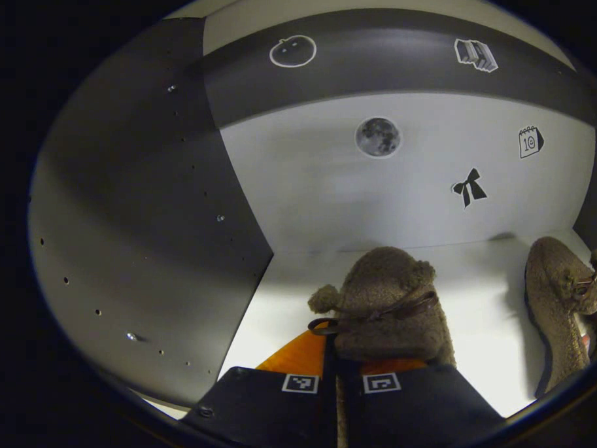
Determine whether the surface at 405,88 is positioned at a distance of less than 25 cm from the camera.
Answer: yes
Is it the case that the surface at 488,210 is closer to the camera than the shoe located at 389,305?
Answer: no
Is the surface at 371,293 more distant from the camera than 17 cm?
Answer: no
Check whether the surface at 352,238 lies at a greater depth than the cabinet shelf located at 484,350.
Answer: yes
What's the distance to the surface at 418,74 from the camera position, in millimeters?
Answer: around 105 mm
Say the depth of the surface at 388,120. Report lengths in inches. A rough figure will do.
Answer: around 6 in
